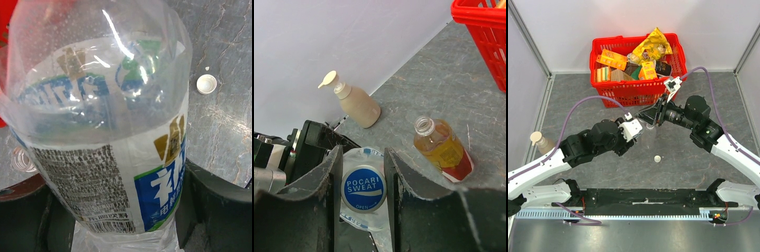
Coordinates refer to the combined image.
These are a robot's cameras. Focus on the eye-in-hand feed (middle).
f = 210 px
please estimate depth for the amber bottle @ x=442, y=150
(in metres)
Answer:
approx. 0.344m
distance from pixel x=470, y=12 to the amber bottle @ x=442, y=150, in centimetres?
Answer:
approx. 21.3cm
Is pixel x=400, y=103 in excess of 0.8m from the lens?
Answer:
no
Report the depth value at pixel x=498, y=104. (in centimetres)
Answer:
approx. 47.3cm
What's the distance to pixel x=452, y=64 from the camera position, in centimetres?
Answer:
approx. 61.2cm
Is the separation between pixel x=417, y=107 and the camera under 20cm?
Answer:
no
